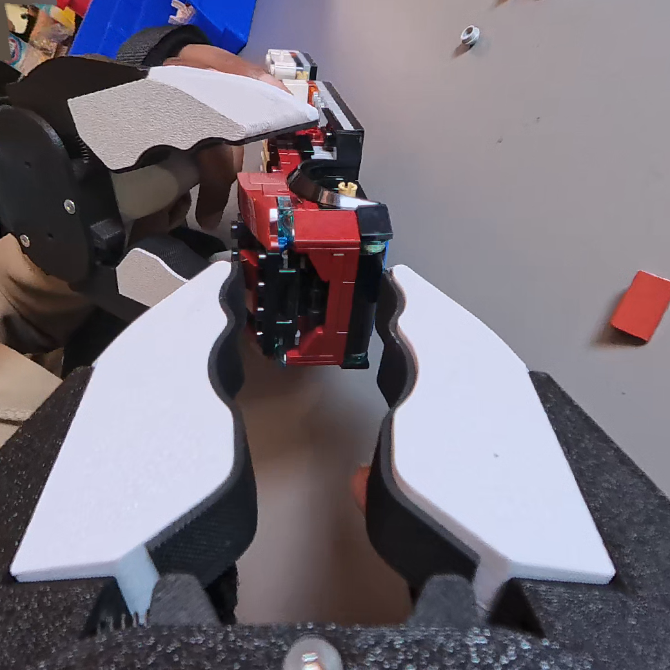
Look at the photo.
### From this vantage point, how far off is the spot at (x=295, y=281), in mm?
Roughly 132 mm.

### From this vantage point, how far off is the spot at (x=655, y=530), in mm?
Roughly 70 mm.

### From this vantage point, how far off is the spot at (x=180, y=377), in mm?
Roughly 90 mm.

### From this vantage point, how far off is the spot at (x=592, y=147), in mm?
Roughly 162 mm.

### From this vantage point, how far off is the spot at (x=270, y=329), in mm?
Roughly 139 mm.

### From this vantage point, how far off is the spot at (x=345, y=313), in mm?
Roughly 137 mm.

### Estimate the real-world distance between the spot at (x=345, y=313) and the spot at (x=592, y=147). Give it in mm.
Roughly 97 mm.

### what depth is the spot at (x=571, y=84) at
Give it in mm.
Roughly 176 mm.

